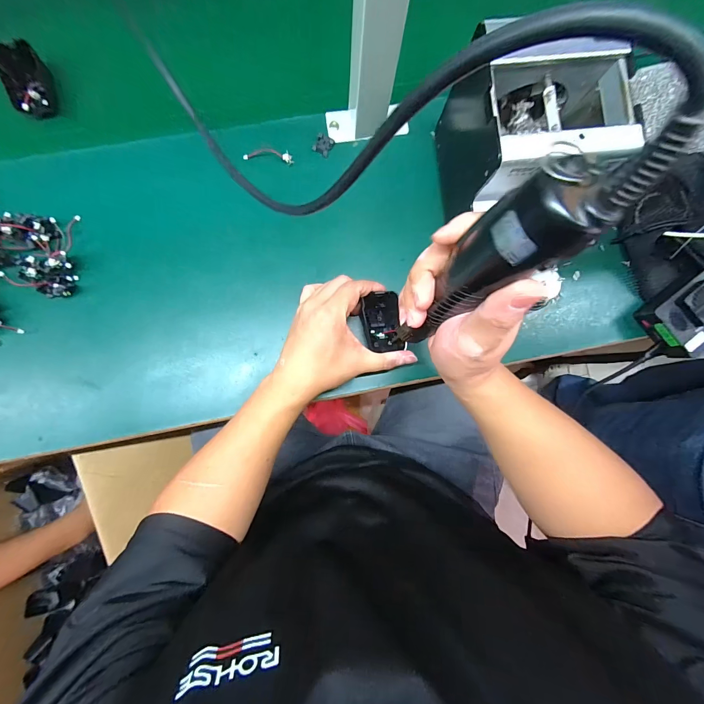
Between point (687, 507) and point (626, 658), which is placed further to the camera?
point (687, 507)

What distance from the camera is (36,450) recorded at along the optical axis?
1.241 ft

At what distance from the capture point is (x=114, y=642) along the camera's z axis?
24.2 centimetres

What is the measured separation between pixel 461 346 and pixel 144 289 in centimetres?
36.7

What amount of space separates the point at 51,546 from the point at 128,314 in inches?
17.76

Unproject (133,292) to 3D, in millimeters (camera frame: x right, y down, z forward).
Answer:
(-255, -70, 403)

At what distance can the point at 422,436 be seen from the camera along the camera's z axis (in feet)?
1.805

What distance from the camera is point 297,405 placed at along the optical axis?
35.2 centimetres

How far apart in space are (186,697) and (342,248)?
1.396ft

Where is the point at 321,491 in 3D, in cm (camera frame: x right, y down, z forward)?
(-3.7, 17.1, 42.4)

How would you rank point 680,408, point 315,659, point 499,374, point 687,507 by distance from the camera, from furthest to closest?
point 680,408 → point 687,507 → point 499,374 → point 315,659

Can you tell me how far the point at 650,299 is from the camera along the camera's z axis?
41.2cm

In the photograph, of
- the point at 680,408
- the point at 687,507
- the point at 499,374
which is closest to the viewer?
the point at 499,374

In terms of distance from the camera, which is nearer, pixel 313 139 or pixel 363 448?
pixel 313 139

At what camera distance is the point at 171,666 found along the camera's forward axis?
0.216 metres

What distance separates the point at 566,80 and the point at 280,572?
51.7 cm

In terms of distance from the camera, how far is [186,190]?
397mm

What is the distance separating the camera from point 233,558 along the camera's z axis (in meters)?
0.320

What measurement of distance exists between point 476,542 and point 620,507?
0.122m

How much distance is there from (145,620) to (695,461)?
0.560 metres

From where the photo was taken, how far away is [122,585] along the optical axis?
11.03 inches

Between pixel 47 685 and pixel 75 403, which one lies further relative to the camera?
pixel 75 403

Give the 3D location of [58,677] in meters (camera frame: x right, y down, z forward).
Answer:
(-0.187, 0.207, 0.220)
